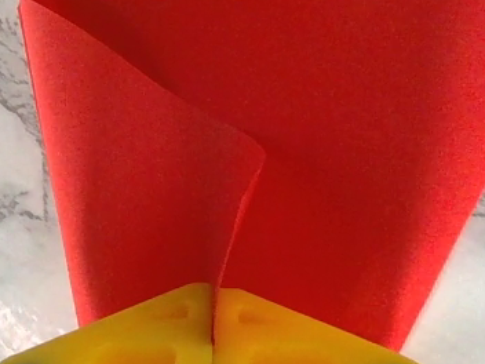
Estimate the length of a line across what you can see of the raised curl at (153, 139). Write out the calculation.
Real span ≈ 3.7 cm
Endpoints: (47, 160), (228, 125)
Span in pixels = √((228 - 47)² + (160 - 125)²) = 184 px
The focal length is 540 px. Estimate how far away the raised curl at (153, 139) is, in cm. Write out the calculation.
Distance from the camera = focal length × real span / span in pixels = 540 × 3.7 / 184 = 10.9 cm
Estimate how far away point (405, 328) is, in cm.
8.8
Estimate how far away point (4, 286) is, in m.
0.107
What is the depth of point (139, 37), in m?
0.108
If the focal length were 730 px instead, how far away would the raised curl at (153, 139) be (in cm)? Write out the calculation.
Distance from the camera = focal length × real span / span in pixels = 730 × 3.7 / 184 = 14.7 cm
